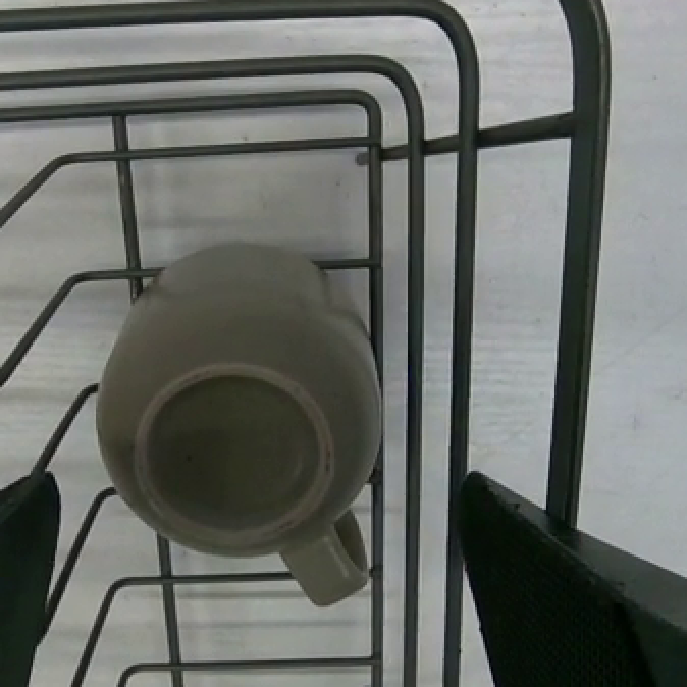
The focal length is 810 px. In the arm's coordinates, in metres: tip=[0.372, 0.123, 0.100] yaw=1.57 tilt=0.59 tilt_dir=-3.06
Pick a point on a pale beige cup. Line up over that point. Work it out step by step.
Pale beige cup: at (237, 410)
Spot straight below the gripper: (257, 449)
Error right in the image ≈ -0.003 m
Error up in the image ≈ 0.009 m
Image right, in the arm's axes = (cos(yaw), sin(yaw)) = (cos(1.57), sin(1.57)) = (0.001, 1.000)
Image up, in the arm's axes = (-sin(yaw), cos(yaw)) = (-1.000, 0.001)
Move = error right × image right + error up × image up = -0.003 × (0.001, 1.000) + 0.009 × (-1.000, 0.001) = (-0.009, -0.003) m
Goal = tip + move = (0.372, 0.123) + (-0.009, -0.003) = (0.363, 0.120) m
Distance to move = √((-0.009)² + (-0.003)²) = 0.009 m
Lined up before moving (within 0.02 m)? 0.009 < 0.02, so yes
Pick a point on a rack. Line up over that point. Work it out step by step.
Rack: at (586, 145)
Spot straight below the gripper: (257, 449)
Error right in the image ≈ 0.048 m
Error up in the image ≈ 0.059 m
Image right, in the arm's axes = (cos(yaw), sin(yaw)) = (cos(1.57), sin(1.57)) = (0.001, 1.000)
Image up, in the arm's axes = (-sin(yaw), cos(yaw)) = (-1.000, 0.001)
Move = error right × image right + error up × image up = 0.048 × (0.001, 1.000) + 0.059 × (-1.000, 0.001) = (-0.059, 0.048) m
Goal = tip + move = (0.372, 0.123) + (-0.059, 0.048) = (0.313, 0.171) m
Distance to move = √((-0.059)² + 0.048²) = 0.076 m
Lined up before moving (within 0.02 m)? 0.076 ≥ 0.02, so no
